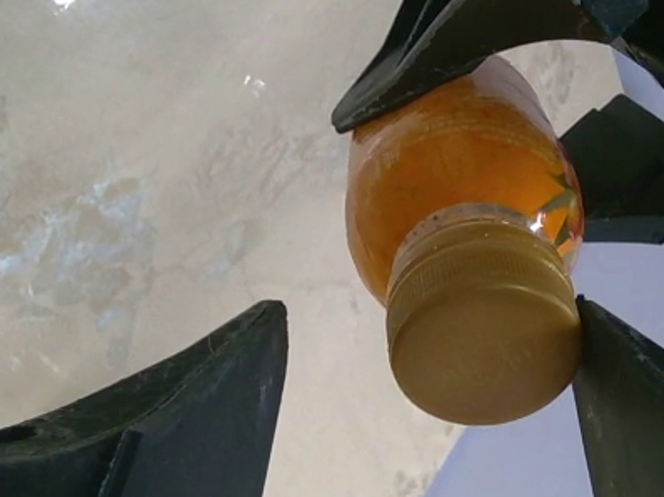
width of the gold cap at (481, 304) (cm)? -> 3.7 centimetres, roughly.
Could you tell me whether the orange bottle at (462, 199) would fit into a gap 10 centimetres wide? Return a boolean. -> true
